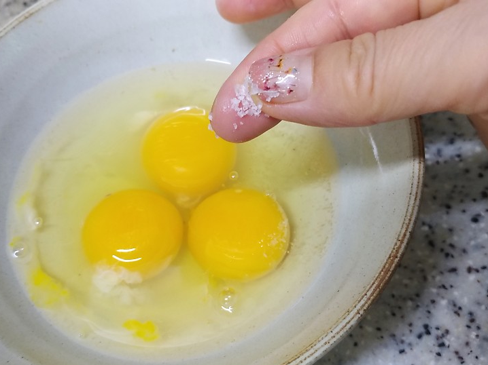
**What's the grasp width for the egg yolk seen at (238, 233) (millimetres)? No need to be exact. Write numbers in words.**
Thirty-five millimetres

